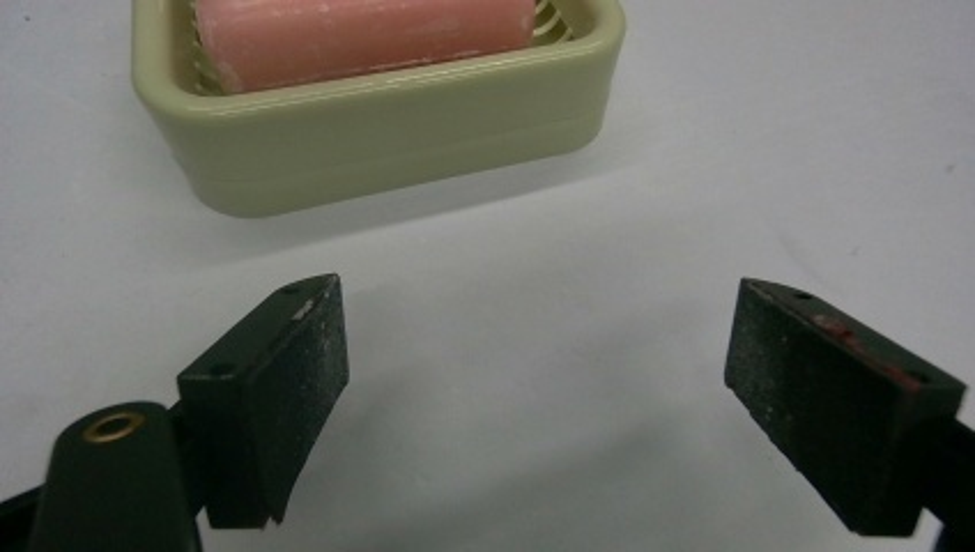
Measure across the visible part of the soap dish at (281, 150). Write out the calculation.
Real span ≈ 11.3 cm
Opposite edges: (146, 108), (603, 108)
Span in the image = 603 − 146 = 457 px
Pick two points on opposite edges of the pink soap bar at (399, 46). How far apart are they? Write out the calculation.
Real span ≈ 7.3 cm
Opposite edges: (203, 46), (523, 46)
Span in the image = 523 − 203 = 320 px
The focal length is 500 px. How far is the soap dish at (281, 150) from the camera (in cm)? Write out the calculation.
Distance = focal length × real span / span in the image = 500 × 11.3 / 457 = 12.4 cm
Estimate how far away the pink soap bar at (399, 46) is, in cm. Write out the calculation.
Distance = focal length × real span / span in the image = 500 × 7.3 / 320 = 11.4 cm
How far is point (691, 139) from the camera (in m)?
0.157
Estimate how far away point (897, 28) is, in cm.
19.5
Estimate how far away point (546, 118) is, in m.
0.136
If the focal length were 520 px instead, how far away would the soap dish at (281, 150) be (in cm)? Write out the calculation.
Distance = focal length × real span / span in the image = 520 × 11.3 / 457 = 12.9 cm
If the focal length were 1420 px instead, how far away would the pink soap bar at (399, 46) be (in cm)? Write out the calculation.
Distance = focal length × real span / span in the image = 1420 × 7.3 / 320 = 32.4 cm
